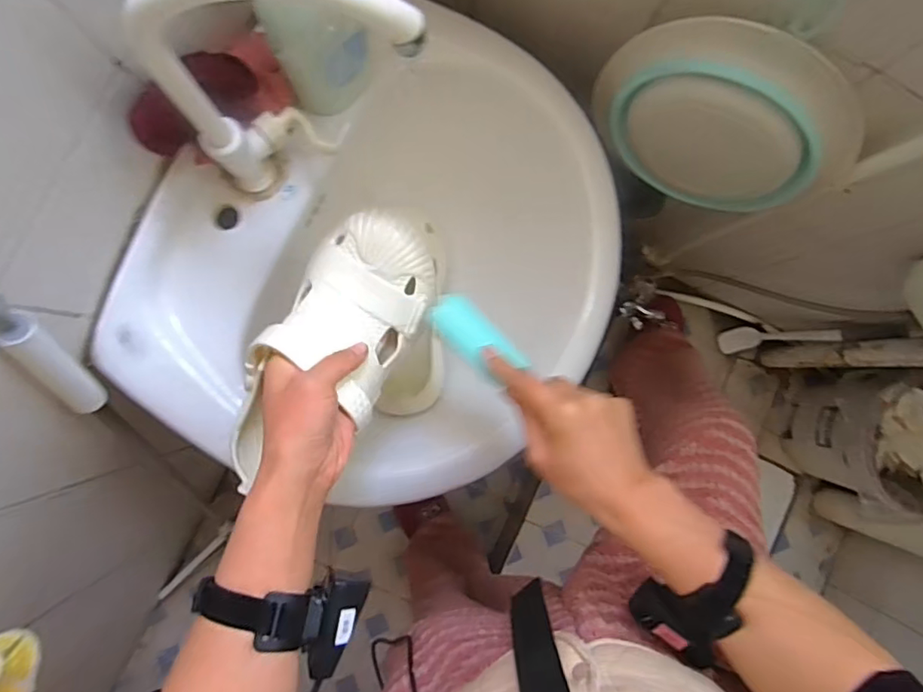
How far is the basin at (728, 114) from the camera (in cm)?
62.8
